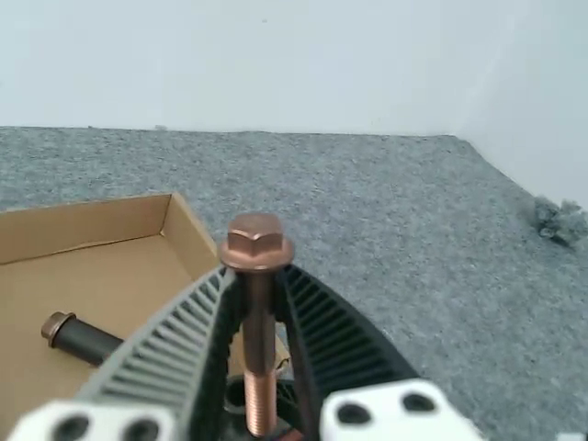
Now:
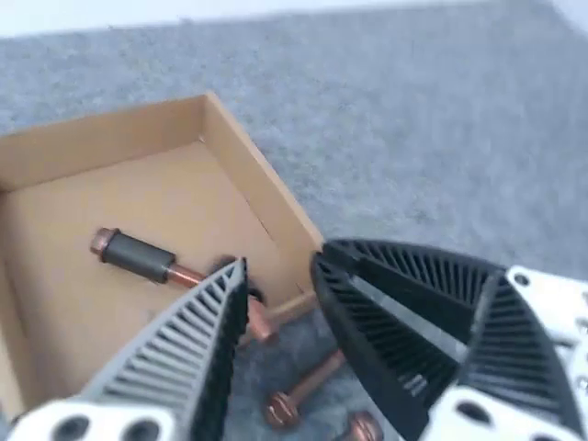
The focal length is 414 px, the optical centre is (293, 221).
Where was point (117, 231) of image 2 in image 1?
[71, 315]
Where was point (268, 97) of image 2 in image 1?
[229, 200]
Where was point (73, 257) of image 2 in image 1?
[20, 340]
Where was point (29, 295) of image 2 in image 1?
out of view
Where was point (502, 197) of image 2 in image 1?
[433, 304]
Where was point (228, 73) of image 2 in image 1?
[194, 175]
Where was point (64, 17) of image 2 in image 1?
[46, 114]
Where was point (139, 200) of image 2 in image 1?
[95, 287]
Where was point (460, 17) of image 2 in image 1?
[398, 147]
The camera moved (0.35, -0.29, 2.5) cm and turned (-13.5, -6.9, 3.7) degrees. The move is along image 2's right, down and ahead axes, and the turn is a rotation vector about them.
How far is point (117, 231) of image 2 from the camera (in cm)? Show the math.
In image 1: (71, 315)
Lens distortion: small
Without the rotation = (71, 315) rotated by (13.5, 6.9, -3.7) degrees = (140, 225)
Shift in x = 140 − 117 = 23 px
Pixels from centre = 140 − 293 = -153 px
Depth = (focal length × move right − pixels from centre × move ahead) ÷ shift = (414 × 0.35 − (-153) × 2.5) ÷ 23 = (144.9 − (-382.5)) ÷ 23 = 527.4 ÷ 23 = 22.9 cm
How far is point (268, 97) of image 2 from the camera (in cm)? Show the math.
In image 1: (229, 200)
Lens distortion: small
Without the rotation = (229, 200) rotated by (13.5, 6.9, -3.7) degrees = (274, 103)
Shift in x = 274 − 268 = 6 px, too small to triangulate
Depth ≈ 35.9 cm
